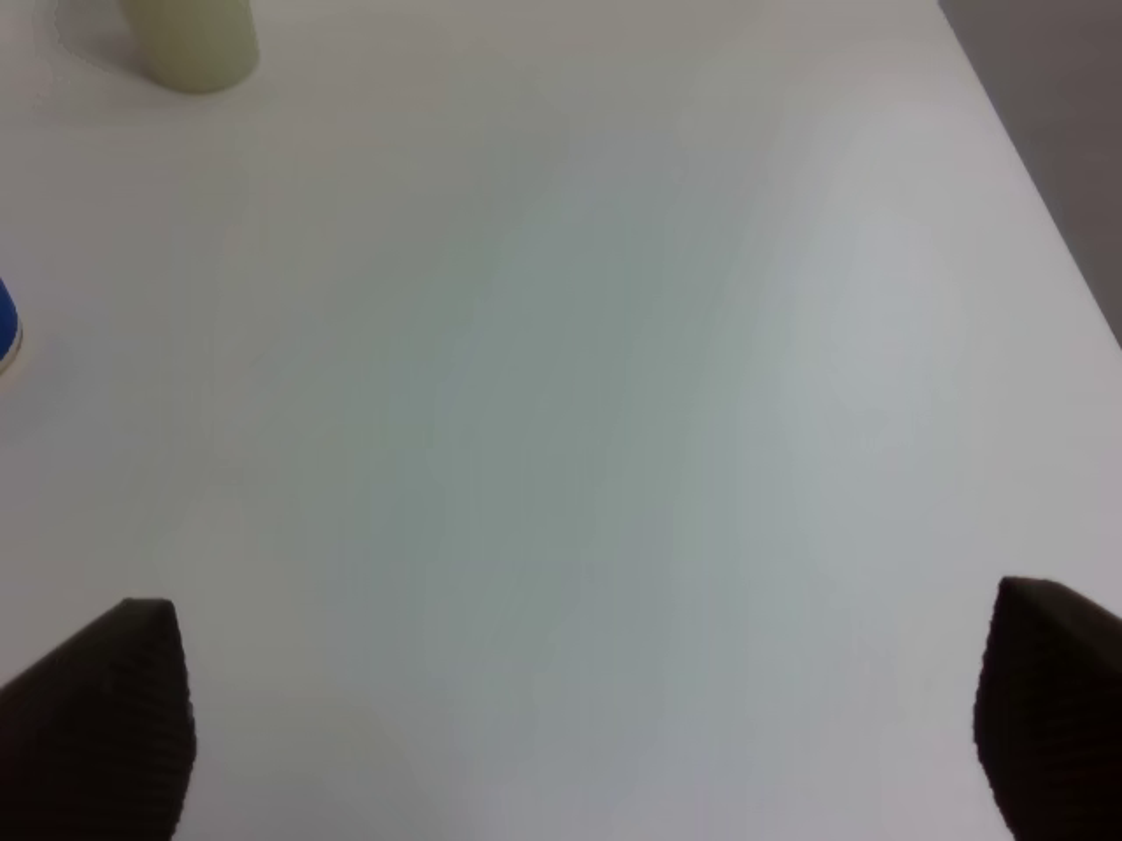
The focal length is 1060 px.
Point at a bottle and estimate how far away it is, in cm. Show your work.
Position in the image: (197, 42)
Opposite edges: (141, 46), (256, 46)
Span in pixels = 256 - 141 = 115 px
Physical span ≈ 5.2 cm
Depth = focal length × physical span / span in pixels = 1060 × 5.2 / 115 = 47.9 cm
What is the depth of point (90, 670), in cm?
9.8
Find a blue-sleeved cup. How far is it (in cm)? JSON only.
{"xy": [9, 319], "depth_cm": 39.7}
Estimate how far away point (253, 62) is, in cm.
52.7
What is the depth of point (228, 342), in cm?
42.1
